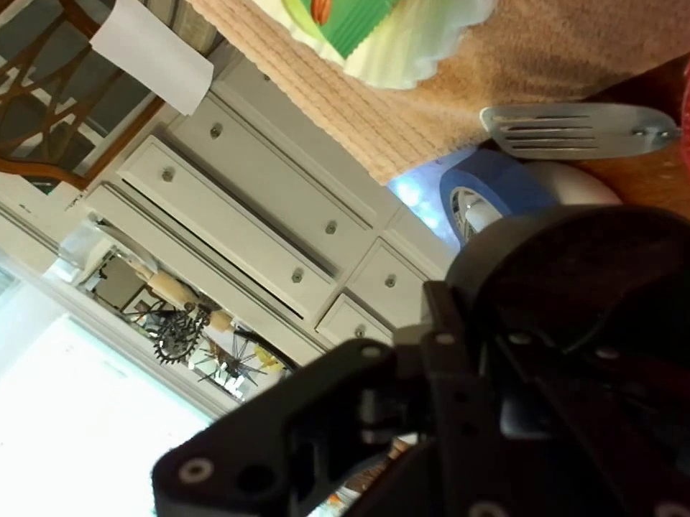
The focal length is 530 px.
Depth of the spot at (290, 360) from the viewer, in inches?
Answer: Somewhere near 60.6 in.
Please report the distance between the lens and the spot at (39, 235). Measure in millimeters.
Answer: It's about 1334 mm away.
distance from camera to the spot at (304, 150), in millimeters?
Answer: That's 1599 mm.
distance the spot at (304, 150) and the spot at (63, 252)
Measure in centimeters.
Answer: About 71.8 cm.
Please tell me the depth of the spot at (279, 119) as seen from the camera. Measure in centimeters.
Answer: 158.4 cm.
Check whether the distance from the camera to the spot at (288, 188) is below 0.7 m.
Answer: No
